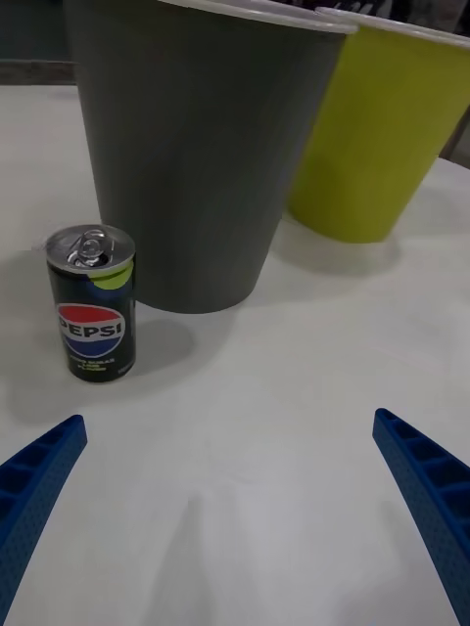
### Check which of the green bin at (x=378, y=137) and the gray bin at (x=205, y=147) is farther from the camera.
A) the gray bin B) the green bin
B) the green bin

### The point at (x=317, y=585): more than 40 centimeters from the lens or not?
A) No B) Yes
A) No

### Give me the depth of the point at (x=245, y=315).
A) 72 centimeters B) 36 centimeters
B) 36 centimeters

